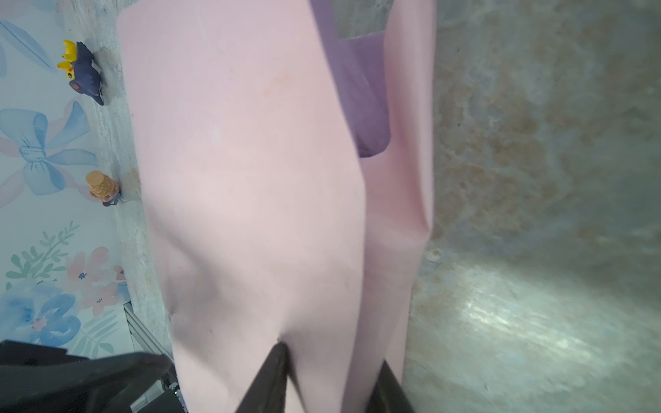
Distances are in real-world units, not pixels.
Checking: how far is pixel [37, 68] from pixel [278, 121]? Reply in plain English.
It comes to 27.1 in.

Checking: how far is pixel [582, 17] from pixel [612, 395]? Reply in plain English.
It comes to 5.0 in.

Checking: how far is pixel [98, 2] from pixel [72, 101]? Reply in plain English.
It comes to 10.9 in.

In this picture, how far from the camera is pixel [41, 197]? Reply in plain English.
It's roughly 19.1 in from the lens.

